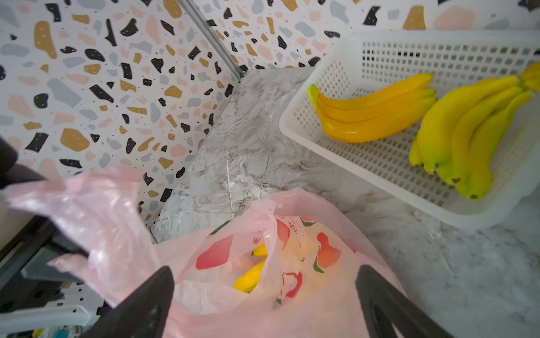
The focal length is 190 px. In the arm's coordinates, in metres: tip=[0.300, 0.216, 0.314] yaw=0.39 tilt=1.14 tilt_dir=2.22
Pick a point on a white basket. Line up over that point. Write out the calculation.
White basket: at (295, 138)
Going straight down, the gripper lands at: (355, 299)
Gap right in the picture ≈ -0.034 m
Gap up in the picture ≈ 0.248 m
Picture right, in the arm's axes = (cos(yaw), sin(yaw)) = (cos(0.39), sin(0.39)) = (0.925, 0.380)
Picture up, in the arm's axes = (-sin(yaw), cos(yaw)) = (-0.380, 0.925)
Move = gap right × picture right + gap up × picture up = -0.034 × (0.925, 0.380) + 0.248 × (-0.380, 0.925) = (-0.126, 0.216) m
Goal = tip + move = (0.300, 0.216) + (-0.126, 0.216) = (0.174, 0.432) m
Length of the move = √((-0.126)² + 0.216²) = 0.250 m
Lined up to begin with (within 0.02 m)? 0.250 ≥ 0.02, so no
